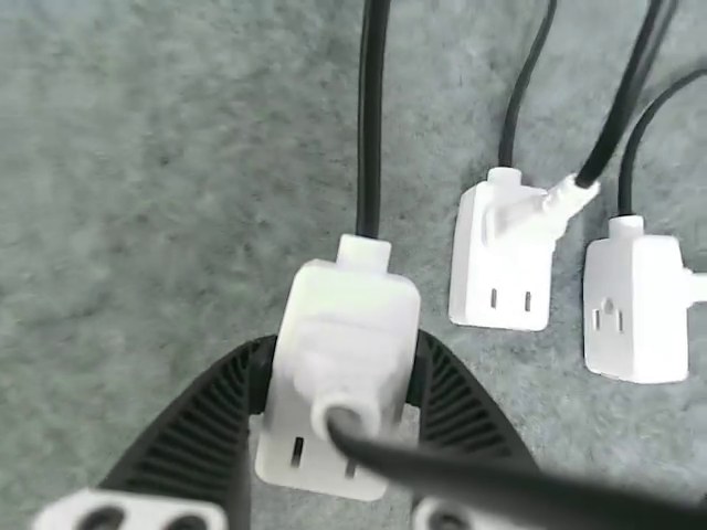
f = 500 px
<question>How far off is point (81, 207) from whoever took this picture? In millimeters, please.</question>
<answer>167 mm</answer>
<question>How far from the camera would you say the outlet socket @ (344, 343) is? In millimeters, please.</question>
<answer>114 mm</answer>
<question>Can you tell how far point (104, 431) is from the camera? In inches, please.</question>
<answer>7 in</answer>
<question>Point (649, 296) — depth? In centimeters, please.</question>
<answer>17 cm</answer>
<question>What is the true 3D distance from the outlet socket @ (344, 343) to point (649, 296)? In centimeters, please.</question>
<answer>12 cm</answer>
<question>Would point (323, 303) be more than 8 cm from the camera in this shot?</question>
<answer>yes</answer>
